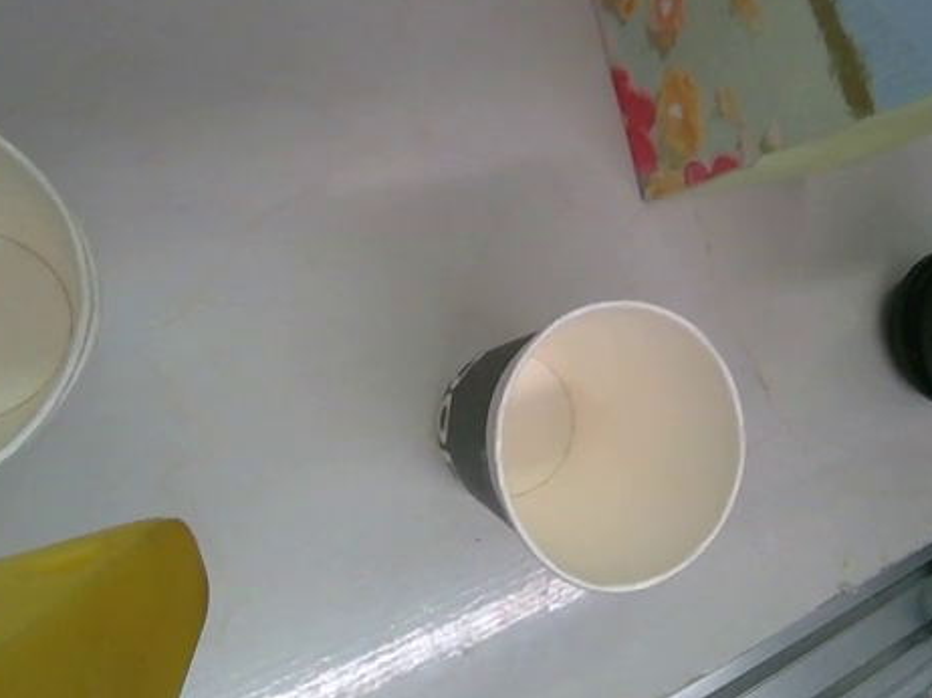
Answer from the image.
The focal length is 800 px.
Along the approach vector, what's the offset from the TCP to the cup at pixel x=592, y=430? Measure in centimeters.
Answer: 21.0 centimetres
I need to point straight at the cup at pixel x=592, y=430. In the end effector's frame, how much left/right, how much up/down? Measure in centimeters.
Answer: 0.1 centimetres left, 14.3 centimetres down
